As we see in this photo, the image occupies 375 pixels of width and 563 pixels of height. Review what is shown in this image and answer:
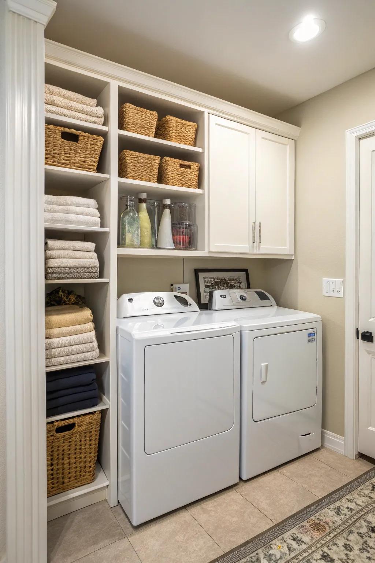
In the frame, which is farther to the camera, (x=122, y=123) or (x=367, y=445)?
(x=367, y=445)

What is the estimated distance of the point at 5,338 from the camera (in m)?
1.35

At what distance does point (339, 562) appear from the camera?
149 centimetres

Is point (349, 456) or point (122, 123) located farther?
point (349, 456)

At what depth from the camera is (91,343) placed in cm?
178

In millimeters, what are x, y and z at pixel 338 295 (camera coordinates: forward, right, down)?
(2367, 1045, 95)

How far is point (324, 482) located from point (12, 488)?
1.69 m

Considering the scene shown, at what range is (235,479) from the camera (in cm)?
198

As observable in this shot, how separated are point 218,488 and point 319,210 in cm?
194

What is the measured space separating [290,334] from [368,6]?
68.7 inches

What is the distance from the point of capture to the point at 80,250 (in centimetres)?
176

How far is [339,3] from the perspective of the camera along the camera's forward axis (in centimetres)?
161

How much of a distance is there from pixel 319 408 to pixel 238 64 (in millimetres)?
2307

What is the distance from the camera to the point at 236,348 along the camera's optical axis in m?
1.96

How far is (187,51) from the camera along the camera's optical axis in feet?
6.48

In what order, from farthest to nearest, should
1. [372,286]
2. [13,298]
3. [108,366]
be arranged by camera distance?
1. [372,286]
2. [108,366]
3. [13,298]

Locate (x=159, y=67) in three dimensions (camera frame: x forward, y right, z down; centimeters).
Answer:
(216, -17, -135)

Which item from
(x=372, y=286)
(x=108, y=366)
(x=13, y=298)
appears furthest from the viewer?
(x=372, y=286)

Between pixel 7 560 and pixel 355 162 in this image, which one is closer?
pixel 7 560

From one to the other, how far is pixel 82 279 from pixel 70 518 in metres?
1.21

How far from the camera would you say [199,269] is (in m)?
2.61

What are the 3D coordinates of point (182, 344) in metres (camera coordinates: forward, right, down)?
(1.75, -0.02, 0.32)

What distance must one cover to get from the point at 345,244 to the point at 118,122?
164cm
